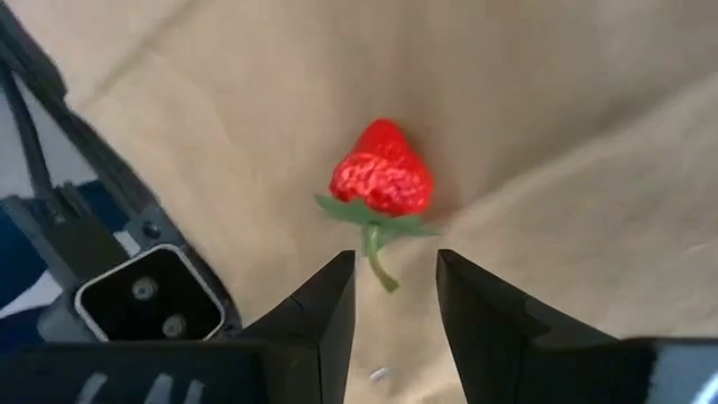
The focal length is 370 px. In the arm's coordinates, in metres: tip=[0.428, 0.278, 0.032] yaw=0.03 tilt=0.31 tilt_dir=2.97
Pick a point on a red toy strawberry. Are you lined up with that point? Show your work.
Red toy strawberry: pixel (383, 181)
Where the gripper would land: (420, 226)
Offset right in the image ≈ -0.007 m
Offset up in the image ≈ 0.023 m
Image right, in the arm's axes = (cos(yaw), sin(yaw)) = (cos(0.03), sin(0.03)) = (1.000, 0.030)
Image up, in the arm's axes = (-sin(yaw), cos(yaw)) = (-0.030, 1.000)
Move = offset right × image right + offset up × image up = -0.007 × (1.000, 0.030) + 0.023 × (-0.030, 1.000) = (-0.008, 0.023) m
Target = tip + move = (0.428, 0.278) + (-0.008, 0.023) = (0.420, 0.301) m
Distance to move = √((-0.008)² + 0.023²) = 0.024 m
Lined up (within 0.02 m)? 0.024 ≥ 0.02, so no
